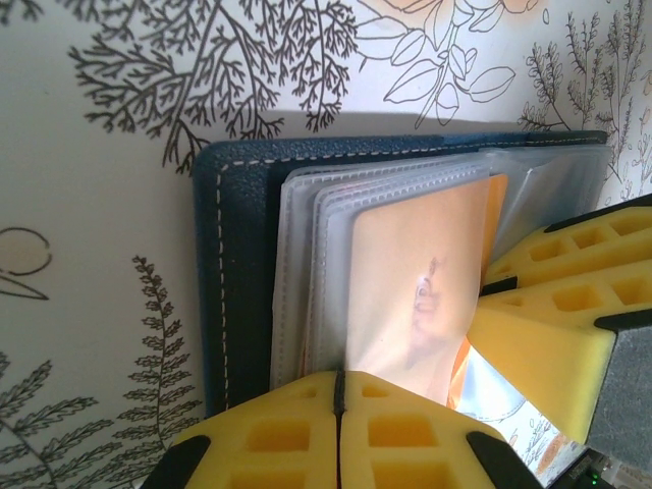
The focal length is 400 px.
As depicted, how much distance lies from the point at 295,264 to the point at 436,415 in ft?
0.122

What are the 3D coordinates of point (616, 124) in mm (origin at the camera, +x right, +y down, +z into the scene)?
(122, -51, 167)

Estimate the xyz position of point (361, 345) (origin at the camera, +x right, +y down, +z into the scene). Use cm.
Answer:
(0.7, 2.3, 9.1)

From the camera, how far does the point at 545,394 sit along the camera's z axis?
0.103 meters

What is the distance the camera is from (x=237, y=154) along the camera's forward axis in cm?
6.6

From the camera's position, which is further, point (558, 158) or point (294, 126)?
point (558, 158)

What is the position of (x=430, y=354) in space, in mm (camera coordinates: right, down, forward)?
(29, 31, 114)

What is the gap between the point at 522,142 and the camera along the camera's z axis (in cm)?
12.1

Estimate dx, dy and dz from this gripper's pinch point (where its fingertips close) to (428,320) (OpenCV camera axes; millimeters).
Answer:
(25, -14, 13)

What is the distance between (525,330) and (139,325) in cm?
9.2

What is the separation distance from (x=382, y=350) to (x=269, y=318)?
0.033 meters

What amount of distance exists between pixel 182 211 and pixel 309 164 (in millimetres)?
24

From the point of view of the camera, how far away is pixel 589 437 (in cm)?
9.9

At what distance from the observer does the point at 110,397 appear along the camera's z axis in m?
0.071

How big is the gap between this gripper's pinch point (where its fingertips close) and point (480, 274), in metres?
0.055

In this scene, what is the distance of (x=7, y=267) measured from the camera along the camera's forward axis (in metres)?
0.055

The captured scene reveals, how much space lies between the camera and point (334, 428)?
66mm

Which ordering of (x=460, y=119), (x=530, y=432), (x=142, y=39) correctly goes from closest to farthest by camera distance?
(x=142, y=39)
(x=460, y=119)
(x=530, y=432)

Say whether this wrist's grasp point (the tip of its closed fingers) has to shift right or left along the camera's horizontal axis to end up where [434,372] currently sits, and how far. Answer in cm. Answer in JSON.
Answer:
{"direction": "right", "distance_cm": 3.0}

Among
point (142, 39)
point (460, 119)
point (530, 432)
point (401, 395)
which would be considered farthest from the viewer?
point (530, 432)

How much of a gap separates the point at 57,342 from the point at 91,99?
0.038 m

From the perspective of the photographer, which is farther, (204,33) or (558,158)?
(558,158)

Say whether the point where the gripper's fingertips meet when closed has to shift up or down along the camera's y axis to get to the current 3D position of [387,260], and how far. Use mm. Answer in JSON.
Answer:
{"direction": "up", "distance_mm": 31}

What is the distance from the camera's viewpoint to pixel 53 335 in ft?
0.202

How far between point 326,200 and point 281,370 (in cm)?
3.8

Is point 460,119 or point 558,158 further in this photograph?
point 558,158

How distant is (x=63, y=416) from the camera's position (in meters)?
0.067
